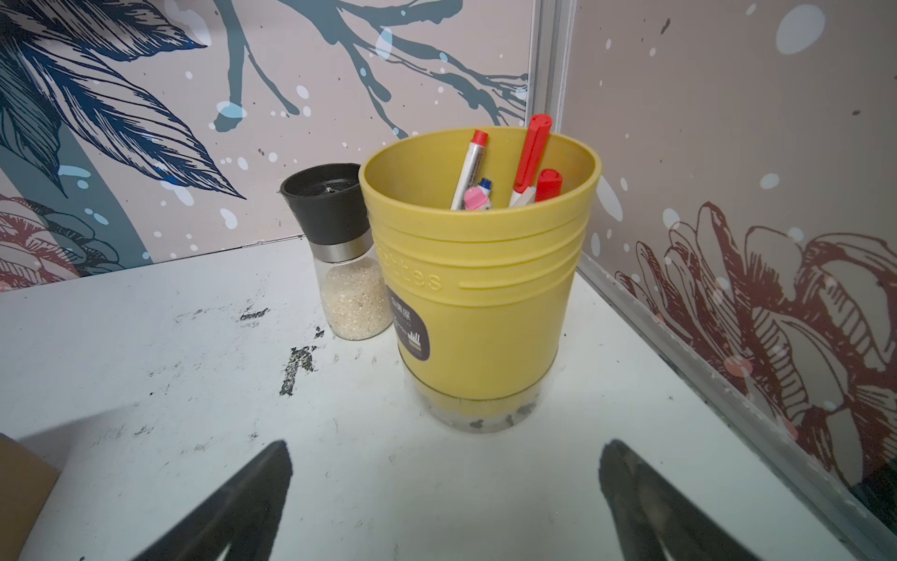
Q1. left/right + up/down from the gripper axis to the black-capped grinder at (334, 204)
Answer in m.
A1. left: 0.071 metres, up: 0.034 metres

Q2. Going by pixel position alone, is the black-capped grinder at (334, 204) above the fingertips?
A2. yes

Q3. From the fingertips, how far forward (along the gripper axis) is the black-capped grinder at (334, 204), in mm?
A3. approx. 143 millimetres

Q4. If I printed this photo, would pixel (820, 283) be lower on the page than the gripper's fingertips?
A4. no

